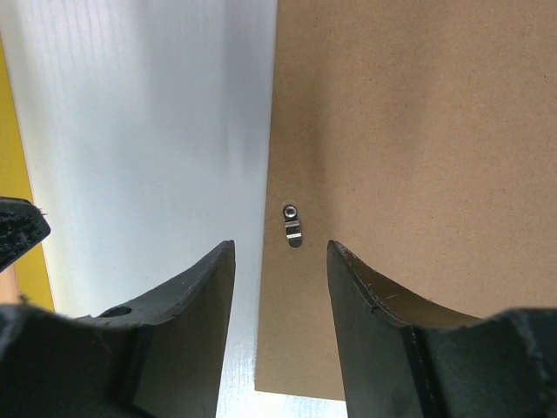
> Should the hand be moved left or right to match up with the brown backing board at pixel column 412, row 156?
Right.
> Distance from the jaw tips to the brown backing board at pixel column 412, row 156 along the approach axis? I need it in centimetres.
5.2 centimetres.
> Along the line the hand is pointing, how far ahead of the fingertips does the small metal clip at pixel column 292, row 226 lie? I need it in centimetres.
3.1 centimetres.
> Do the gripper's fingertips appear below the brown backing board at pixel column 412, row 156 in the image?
Yes.
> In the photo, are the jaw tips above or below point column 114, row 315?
Above.
